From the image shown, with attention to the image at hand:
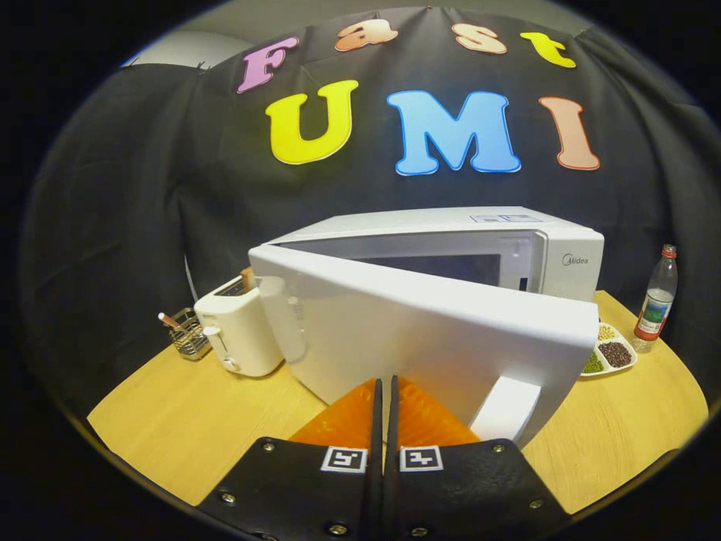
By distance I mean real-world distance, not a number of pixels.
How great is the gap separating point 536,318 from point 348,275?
10.8 centimetres

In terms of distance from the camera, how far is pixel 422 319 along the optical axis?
0.119 metres

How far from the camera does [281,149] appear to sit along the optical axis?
2.237 ft

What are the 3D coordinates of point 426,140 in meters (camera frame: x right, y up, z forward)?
(0.161, 0.395, 0.578)

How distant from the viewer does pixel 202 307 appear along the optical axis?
35.7 cm

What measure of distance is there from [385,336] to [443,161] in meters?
0.612

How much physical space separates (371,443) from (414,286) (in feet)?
0.287

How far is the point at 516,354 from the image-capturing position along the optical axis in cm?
8.8

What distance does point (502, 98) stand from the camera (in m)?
0.466

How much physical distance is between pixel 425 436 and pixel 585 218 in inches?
30.28

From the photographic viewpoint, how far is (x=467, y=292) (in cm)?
11.3

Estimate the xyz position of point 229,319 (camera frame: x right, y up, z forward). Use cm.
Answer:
(-20.3, -8.3, 35.1)

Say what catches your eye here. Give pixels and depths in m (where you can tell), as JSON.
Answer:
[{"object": "handle", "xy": [507, 408], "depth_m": 0.081}, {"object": "wooden table", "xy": [197, 425]}]

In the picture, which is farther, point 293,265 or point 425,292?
point 293,265

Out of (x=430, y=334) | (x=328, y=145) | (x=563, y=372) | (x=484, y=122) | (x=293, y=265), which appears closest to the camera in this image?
(x=563, y=372)

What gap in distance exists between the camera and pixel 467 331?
10.3 centimetres

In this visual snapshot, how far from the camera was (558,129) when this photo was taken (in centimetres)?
44.1

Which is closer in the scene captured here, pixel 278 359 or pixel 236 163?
pixel 278 359
